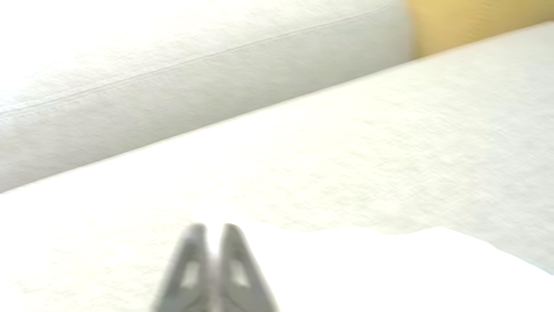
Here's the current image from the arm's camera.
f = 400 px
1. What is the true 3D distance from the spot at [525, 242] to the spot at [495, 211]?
About 20 mm
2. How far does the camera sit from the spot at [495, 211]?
About 207 mm
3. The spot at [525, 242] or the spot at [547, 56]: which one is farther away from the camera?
The spot at [547, 56]
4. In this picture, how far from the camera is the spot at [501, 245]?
About 191 mm
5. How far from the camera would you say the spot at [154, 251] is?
About 174 mm
